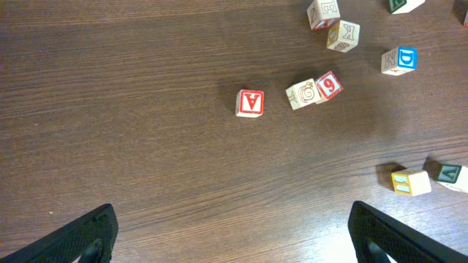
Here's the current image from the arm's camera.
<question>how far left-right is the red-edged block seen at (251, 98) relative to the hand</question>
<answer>Estimate: 2.1 cm right.</answer>
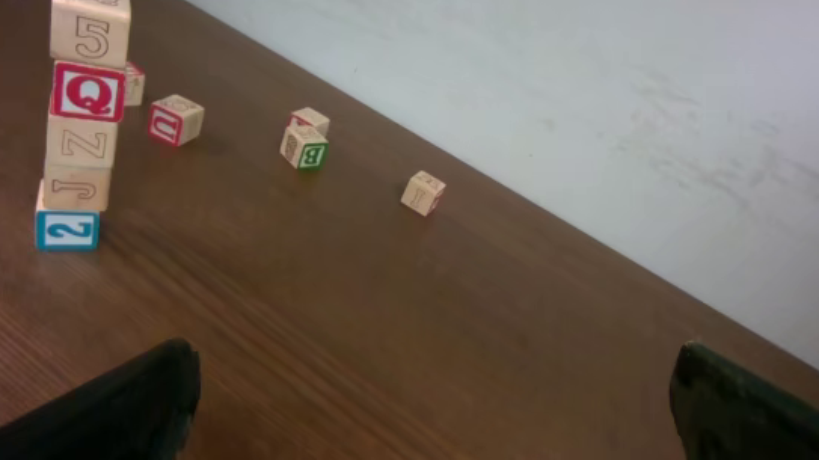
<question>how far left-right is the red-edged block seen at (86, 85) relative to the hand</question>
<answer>Estimate: 17.5 cm left.</answer>
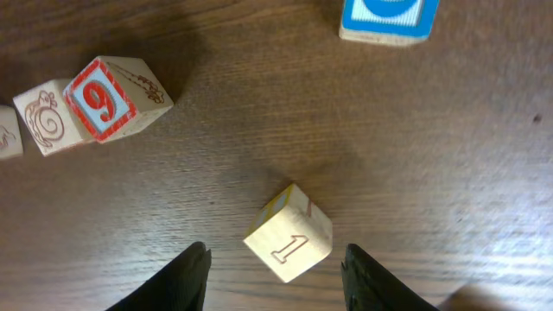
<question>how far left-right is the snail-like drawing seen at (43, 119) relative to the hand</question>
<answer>Estimate: 11.3 cm left.</answer>
